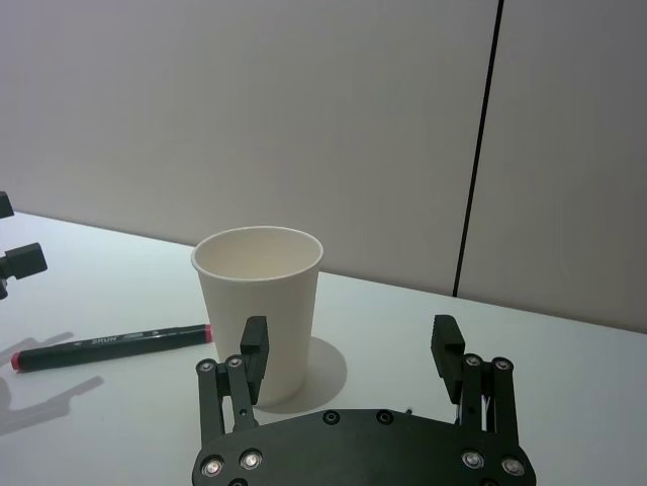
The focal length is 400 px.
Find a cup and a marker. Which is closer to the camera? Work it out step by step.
Cup: pixel (259, 303), depth ≈ 24.1 cm
Marker: pixel (112, 343), depth ≈ 32.9 cm
Depths: 24.1 < 32.9
Closer: cup
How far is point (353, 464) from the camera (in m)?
0.10
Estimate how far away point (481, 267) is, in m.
0.42
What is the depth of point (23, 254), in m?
0.24
